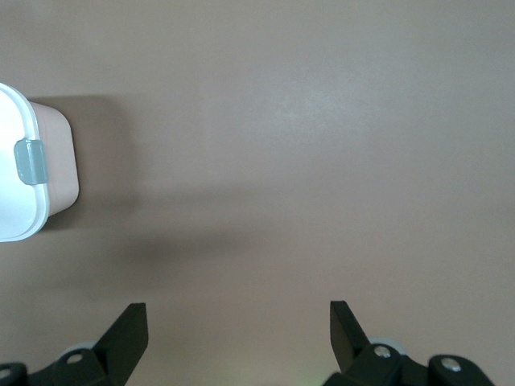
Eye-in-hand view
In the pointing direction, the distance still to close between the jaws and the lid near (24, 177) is 11.4 inches.
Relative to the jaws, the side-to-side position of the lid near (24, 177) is 12.8 inches to the left.
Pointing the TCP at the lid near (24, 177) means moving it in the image up.
